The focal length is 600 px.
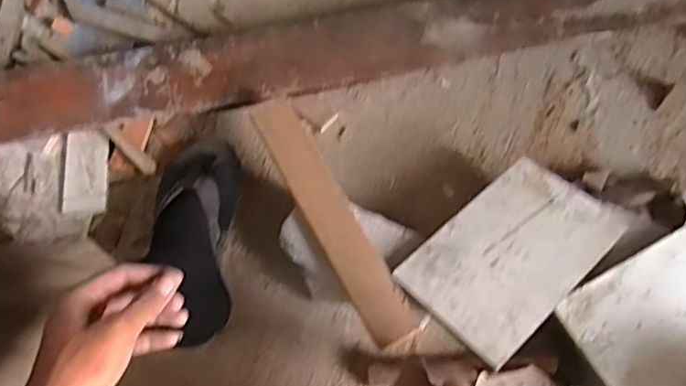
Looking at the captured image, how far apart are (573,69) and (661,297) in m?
0.373

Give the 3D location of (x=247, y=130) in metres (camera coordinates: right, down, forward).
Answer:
(-0.137, -0.089, 0.845)

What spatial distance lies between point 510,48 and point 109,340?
69.7cm

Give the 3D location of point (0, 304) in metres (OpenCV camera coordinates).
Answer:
(-0.284, 0.092, 0.488)

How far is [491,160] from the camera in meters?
0.839

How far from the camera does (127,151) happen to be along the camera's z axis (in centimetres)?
80.4

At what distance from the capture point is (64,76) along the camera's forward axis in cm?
80.9

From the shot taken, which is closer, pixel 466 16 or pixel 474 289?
pixel 474 289

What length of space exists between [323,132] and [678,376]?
20.11 inches

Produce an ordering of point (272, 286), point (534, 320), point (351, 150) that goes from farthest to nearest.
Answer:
1. point (351, 150)
2. point (272, 286)
3. point (534, 320)

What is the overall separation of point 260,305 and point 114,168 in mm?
276

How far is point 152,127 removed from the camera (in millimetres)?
835

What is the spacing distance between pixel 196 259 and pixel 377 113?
1.094 ft

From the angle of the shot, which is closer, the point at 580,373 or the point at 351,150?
the point at 580,373

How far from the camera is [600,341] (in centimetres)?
66.8

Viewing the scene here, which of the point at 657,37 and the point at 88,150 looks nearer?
the point at 88,150

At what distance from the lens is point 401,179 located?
83.0cm

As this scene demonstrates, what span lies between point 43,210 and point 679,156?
0.873 metres

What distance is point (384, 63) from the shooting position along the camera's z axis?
0.855 m

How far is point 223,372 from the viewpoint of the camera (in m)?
0.719

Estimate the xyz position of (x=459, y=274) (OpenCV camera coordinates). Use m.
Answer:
(0.131, 0.092, 0.686)

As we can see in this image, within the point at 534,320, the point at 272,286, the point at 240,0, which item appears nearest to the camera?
the point at 534,320

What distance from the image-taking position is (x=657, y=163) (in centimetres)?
84.6
